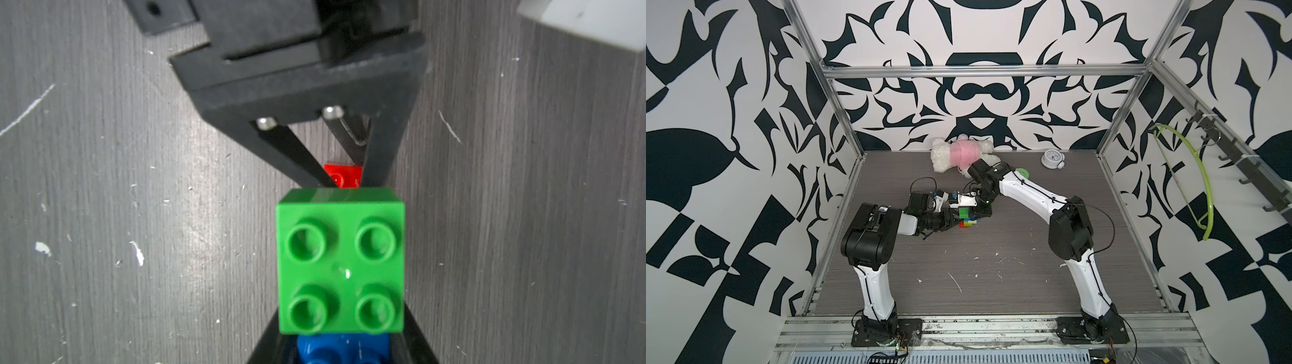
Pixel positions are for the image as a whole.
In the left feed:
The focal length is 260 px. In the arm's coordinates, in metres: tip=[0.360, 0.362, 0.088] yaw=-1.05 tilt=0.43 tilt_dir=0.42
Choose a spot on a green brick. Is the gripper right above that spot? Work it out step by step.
Green brick: pixel (339, 260)
Where the gripper would land: (353, 305)
Offset right in the picture ≈ -0.005 m
Offset up in the picture ≈ 0.028 m
Picture right, in the arm's axes = (cos(yaw), sin(yaw)) = (cos(-1.05), sin(-1.05)) = (0.498, -0.867)
Picture up, in the arm's axes = (-sin(yaw), cos(yaw)) = (0.867, 0.498)
Move = offset right × picture right + offset up × picture up = -0.005 × (0.498, -0.867) + 0.028 × (0.867, 0.498) = (0.022, 0.018) m
Goal = tip + move = (0.360, 0.362) + (0.022, 0.018) = (0.382, 0.380) m
Length of the move = √(0.022² + 0.018²) = 0.028 m
Lined up (within 0.02 m)? 0.028 ≥ 0.02, so no
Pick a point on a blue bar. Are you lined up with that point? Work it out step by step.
Blue bar: pixel (342, 359)
Where the gripper would land: (353, 305)
Offset right in the picture ≈ -0.003 m
Offset up in the picture ≈ -0.006 m
Picture right, in the arm's axes = (cos(yaw), sin(yaw)) = (cos(-1.05), sin(-1.05)) = (0.498, -0.867)
Picture up, in the arm's axes = (-sin(yaw), cos(yaw)) = (0.867, 0.498)
Move = offset right × picture right + offset up × picture up = -0.003 × (0.498, -0.867) + (-0.006) × (0.867, 0.498) = (-0.007, 0.000) m
Goal = tip + move = (0.360, 0.362) + (-0.007, 0.000) = (0.353, 0.362) m
Length of the move = √((-0.007)² + 0.000²) = 0.007 m
Lined up (within 0.02 m)? 0.007 < 0.02, so yes
